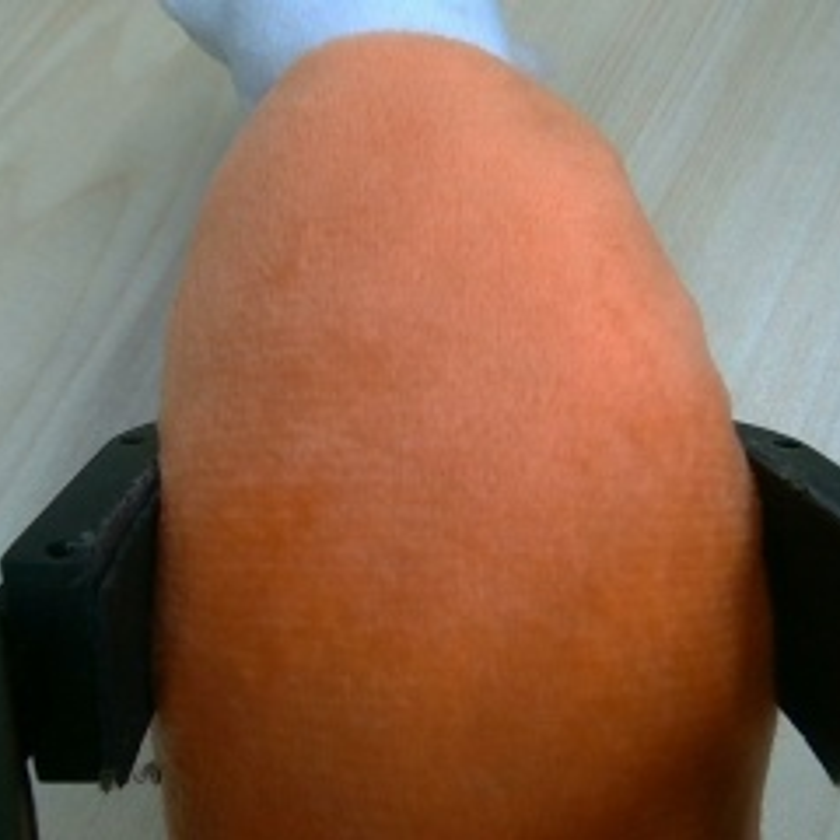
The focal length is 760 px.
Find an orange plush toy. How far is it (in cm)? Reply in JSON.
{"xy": [467, 652], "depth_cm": 6.5}
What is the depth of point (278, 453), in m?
0.07
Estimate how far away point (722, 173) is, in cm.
16.2
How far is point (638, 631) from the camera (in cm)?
6.8
